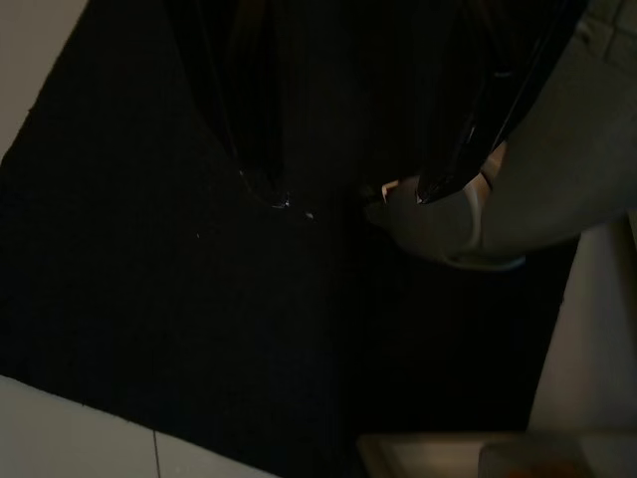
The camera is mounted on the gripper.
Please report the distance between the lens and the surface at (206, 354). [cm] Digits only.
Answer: 59.6
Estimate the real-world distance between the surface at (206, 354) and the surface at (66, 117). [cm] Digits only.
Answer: 43.1
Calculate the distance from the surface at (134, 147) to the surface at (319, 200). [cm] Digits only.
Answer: 30.1
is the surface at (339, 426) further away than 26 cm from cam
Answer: Yes.
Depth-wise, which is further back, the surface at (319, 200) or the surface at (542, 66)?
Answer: surface at (319, 200)
